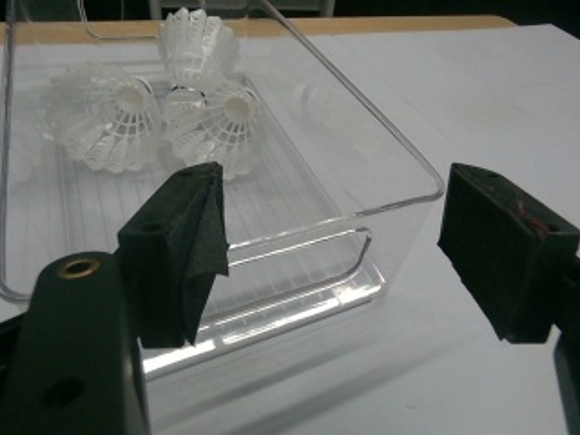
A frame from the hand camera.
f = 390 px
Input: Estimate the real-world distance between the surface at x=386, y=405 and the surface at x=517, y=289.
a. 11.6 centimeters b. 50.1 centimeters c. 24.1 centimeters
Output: a.
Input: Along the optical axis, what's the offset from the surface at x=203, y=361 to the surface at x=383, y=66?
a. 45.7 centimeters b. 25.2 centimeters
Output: b.
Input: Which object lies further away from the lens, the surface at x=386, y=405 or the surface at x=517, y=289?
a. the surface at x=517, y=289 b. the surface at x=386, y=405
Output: b.
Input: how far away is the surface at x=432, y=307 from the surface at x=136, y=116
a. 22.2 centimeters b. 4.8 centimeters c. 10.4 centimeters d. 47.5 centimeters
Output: a.
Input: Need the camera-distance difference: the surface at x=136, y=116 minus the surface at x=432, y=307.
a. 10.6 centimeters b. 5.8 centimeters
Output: b.
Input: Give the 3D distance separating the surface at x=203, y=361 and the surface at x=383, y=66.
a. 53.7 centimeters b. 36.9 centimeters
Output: b.
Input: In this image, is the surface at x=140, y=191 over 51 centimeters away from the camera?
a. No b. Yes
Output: a.
